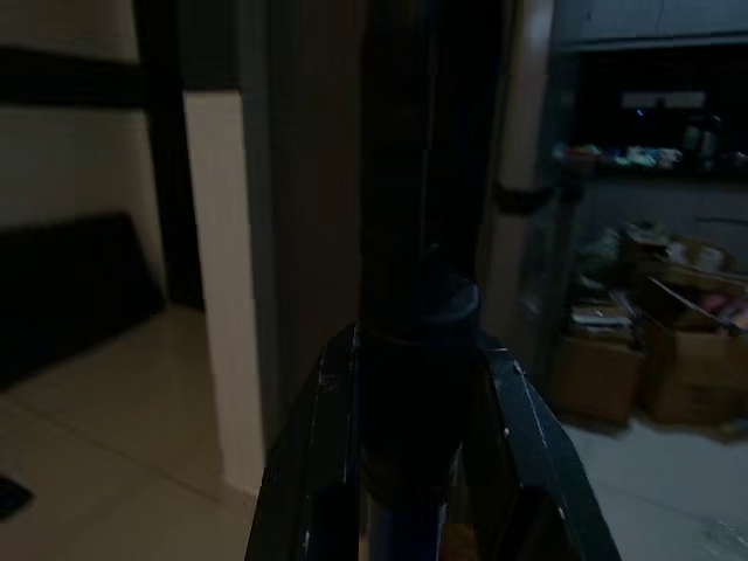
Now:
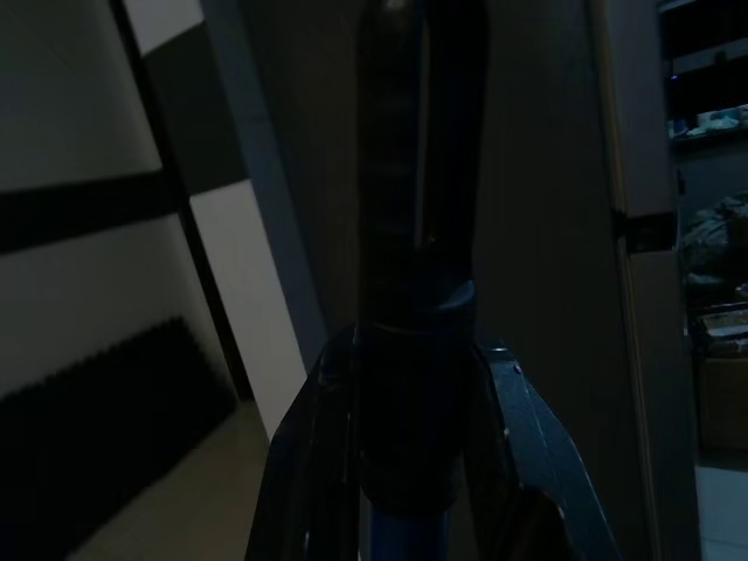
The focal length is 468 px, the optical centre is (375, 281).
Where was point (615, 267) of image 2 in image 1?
[488, 222]
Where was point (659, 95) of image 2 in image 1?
[540, 108]
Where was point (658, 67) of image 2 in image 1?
[543, 89]
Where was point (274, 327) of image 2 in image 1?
[230, 217]
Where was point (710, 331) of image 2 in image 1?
[574, 316]
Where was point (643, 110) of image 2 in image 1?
[528, 116]
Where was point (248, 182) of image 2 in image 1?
[238, 94]
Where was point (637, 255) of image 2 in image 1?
[503, 217]
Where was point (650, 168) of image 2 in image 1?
[524, 158]
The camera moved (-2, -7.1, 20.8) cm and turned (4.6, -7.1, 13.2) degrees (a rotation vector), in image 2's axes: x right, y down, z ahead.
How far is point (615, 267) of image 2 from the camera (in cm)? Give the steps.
Match in image 1: (488, 222)
Lens distortion: small
Corrected for the turn = (488, 222) rotated by (-4.6, 7.1, -13.2) degrees = (537, 227)
Disparity in x = 537 - 615 = -78 px
Pixels from centre = 537 - 375 = 162 px
Depth = (focal length * move right - pixels from centre * move ahead) / disparity = (468 * (-2) - 162 * 20.8) / (-78) = (-936 - 3369.6) / (-78) = -4305.6 / (-78) = 55.2 cm
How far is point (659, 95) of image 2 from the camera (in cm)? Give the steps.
Match in image 1: (540, 108)
Lens distortion: small
Corrected for the turn = (540, 108) rotated by (-4.6, 7.1, -13.2) degrees = (560, 102)
Disparity in x = 560 - 659 = -99 px
Pixels from centre = 560 - 375 = 185 px
Depth = (focal length * move right - pixels from centre * move ahead) / disparity = (468 * (-2) - 185 * 20.8) / (-99) = (-936 - 3848) / (-99) = -4784 / (-99) = 48.3 cm
